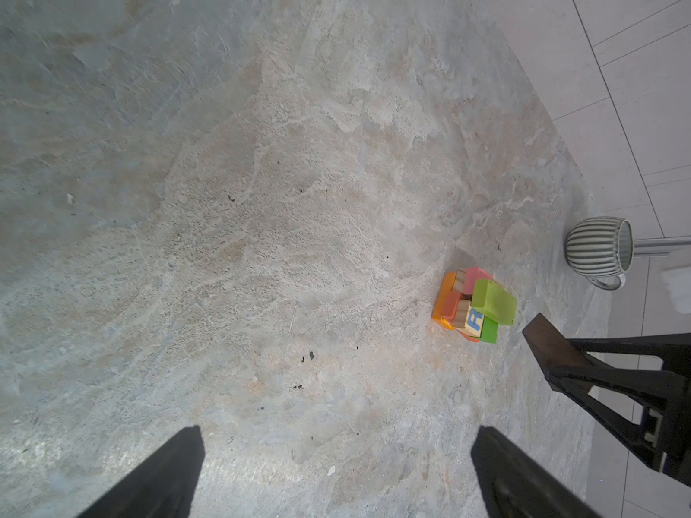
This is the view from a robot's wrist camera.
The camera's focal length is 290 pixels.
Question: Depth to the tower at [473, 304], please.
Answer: 30.7 cm

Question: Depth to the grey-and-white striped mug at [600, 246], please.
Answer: 52.2 cm

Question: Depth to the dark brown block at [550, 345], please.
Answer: 28.4 cm

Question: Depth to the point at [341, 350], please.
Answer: 26.6 cm

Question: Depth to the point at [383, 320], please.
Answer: 29.6 cm

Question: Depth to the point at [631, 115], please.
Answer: 53.0 cm

